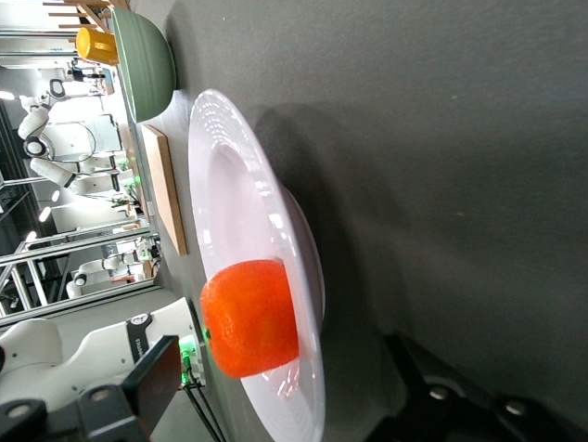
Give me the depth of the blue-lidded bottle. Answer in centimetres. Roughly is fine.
I can't see the blue-lidded bottle here.
What's the distance to point column 359, row 75 from the camera position? Answer in centimetres. Roughly is fine.
Roughly 14 centimeters.
Locate the plate with one point.
column 221, row 184
Q: distance between point column 575, row 409 and point column 577, row 340? Answer in centimetres. Roughly is fine.
roughly 2 centimeters
Does the orange or point column 315, row 41 sit farther from the camera?
the orange
